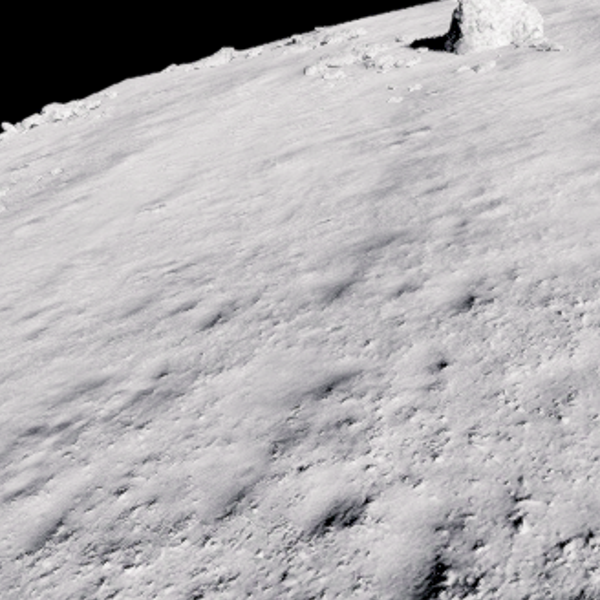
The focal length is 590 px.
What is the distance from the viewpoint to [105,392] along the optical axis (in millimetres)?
9082

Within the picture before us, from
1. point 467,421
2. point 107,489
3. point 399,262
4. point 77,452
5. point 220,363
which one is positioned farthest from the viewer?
point 399,262

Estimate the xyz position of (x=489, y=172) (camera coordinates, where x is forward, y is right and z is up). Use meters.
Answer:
(12.41, 3.95, 2.75)

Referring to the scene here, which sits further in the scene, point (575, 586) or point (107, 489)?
point (107, 489)

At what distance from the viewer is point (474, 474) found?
5818 mm

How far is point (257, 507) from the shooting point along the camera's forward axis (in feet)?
20.4

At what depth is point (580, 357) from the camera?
6.79 m

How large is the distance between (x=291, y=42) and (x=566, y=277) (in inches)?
1157

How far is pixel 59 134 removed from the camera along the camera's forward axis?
91.7ft

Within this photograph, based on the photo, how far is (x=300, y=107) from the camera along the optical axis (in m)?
21.2

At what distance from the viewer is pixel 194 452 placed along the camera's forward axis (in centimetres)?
722

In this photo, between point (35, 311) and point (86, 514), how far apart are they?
709 cm

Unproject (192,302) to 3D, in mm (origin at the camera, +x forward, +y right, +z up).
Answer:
(10955, -2023, 10)

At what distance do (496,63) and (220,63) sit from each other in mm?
17258

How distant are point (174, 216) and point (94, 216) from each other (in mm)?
3370

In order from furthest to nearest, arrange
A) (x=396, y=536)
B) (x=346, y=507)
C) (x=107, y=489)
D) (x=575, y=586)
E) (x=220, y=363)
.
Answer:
(x=220, y=363) → (x=107, y=489) → (x=346, y=507) → (x=396, y=536) → (x=575, y=586)

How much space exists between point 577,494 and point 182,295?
775cm

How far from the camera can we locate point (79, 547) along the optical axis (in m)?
6.42

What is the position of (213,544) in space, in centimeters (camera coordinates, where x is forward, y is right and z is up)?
(598, -85, -222)

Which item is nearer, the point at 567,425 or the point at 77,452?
the point at 567,425

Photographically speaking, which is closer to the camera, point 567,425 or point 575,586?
point 575,586

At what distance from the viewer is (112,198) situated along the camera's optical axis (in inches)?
712

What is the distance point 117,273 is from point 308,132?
8.46 meters
